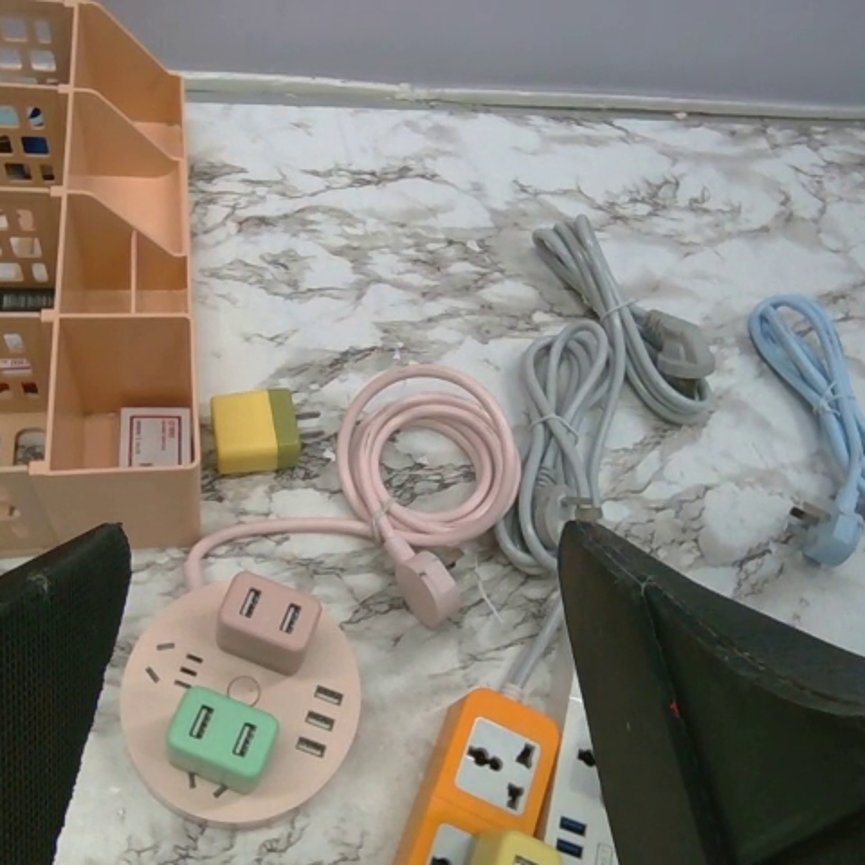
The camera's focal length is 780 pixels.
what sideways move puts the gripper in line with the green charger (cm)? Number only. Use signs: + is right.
-5.3
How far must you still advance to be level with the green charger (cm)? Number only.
2.5
